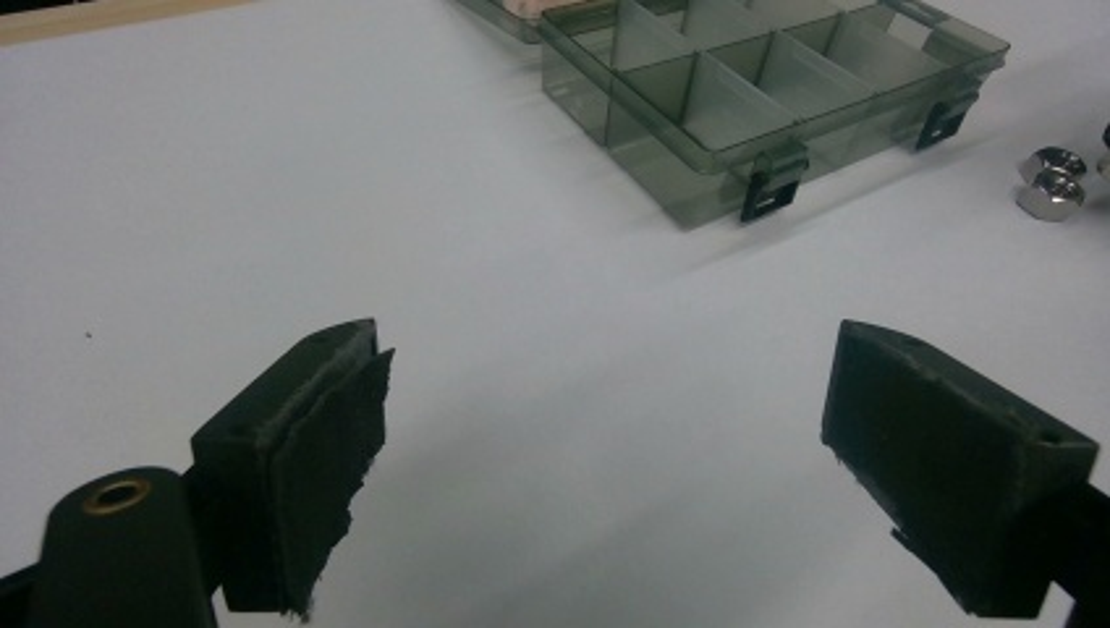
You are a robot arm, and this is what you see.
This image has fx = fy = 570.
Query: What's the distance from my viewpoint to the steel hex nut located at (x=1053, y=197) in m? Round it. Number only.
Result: 0.26
